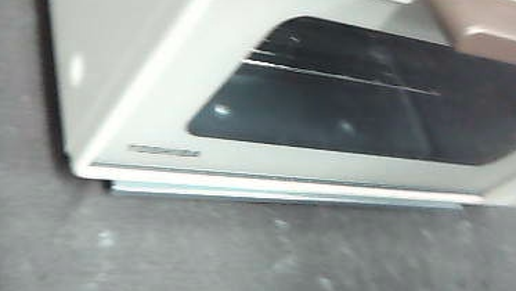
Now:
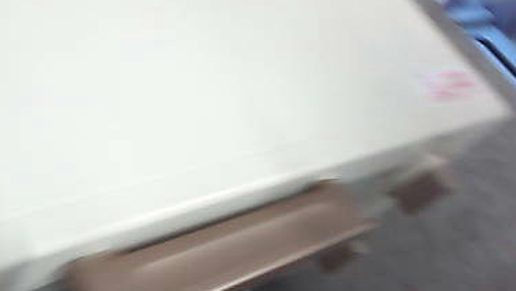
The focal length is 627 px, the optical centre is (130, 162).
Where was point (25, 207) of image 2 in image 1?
out of view
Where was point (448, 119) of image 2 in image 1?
out of view
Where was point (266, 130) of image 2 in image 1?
out of view
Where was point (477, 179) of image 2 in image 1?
out of view
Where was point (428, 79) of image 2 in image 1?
out of view
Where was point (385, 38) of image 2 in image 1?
out of view
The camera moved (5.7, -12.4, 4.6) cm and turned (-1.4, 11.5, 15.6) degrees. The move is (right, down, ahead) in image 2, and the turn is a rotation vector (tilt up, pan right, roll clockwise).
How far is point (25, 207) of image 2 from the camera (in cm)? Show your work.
Match in image 1: out of view, so can't triangulate
Depth by eye: about 18.0 cm
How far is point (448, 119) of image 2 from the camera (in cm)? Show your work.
Match in image 1: out of view, so can't triangulate
Depth by eye: about 30.4 cm
